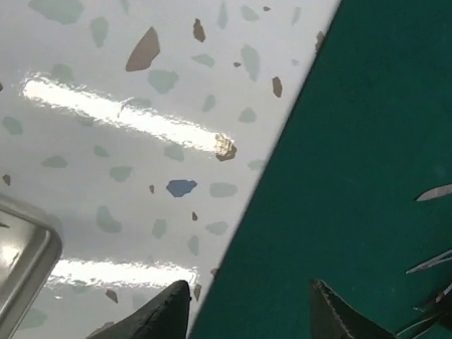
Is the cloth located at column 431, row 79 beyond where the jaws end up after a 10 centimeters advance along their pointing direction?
yes
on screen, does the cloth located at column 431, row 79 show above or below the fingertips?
above
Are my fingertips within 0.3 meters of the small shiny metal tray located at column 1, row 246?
yes
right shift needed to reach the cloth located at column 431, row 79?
yes
